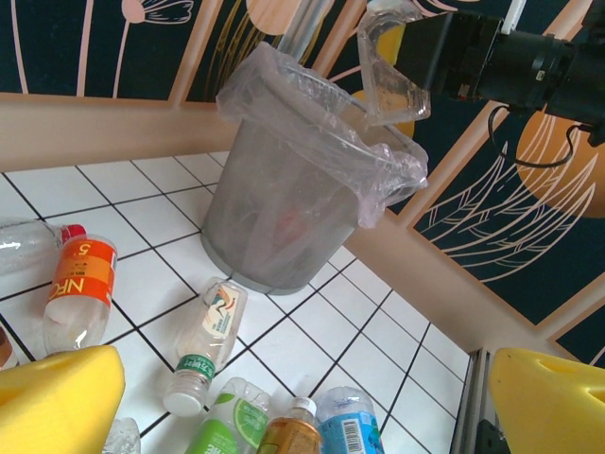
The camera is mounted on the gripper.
The gripper is lined up with the barcode seen at <352, 429> once it moves 5.2 centimeters right and 29.4 centimeters down.
Measured from the camera, the barcode seen at <352, 429> is 39.4 centimeters away.
